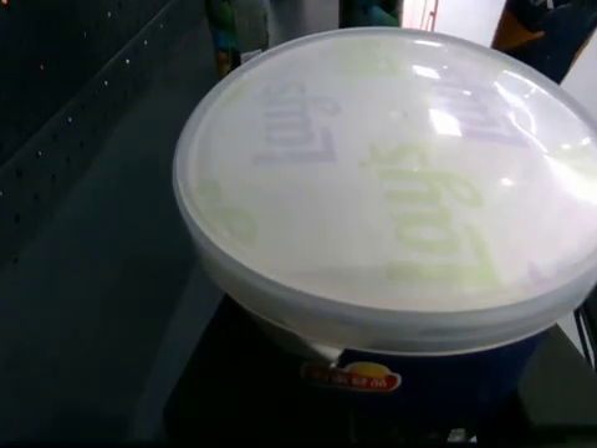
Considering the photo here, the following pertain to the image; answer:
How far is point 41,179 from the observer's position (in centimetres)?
36.3

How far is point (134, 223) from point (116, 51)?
206 mm

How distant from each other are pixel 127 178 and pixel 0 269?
0.12 m

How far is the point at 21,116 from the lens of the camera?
345 mm

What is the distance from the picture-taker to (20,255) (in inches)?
13.22

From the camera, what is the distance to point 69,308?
0.990ft

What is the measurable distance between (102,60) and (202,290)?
274mm

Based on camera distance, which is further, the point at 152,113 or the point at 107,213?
the point at 152,113

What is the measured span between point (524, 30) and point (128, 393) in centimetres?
35.5

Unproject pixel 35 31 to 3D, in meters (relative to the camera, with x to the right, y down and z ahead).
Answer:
(-0.208, -0.153, 0.348)

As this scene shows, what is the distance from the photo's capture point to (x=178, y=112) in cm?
46.9

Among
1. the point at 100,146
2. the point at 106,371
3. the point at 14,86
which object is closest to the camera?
the point at 106,371

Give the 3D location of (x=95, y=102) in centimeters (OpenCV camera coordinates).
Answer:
(-19.6, -11.8, 41.9)

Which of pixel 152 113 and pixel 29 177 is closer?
pixel 29 177

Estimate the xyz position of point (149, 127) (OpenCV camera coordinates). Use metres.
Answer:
(-0.157, -0.103, 0.455)

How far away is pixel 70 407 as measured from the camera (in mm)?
253

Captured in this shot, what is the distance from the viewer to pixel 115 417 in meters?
0.25

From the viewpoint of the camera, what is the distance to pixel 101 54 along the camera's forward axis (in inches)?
16.65

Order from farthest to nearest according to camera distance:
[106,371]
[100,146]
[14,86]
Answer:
[100,146]
[14,86]
[106,371]

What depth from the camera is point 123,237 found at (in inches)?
13.61

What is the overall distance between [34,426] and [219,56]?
14.03 inches

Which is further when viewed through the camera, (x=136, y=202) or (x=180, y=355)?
(x=136, y=202)

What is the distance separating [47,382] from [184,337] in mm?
83
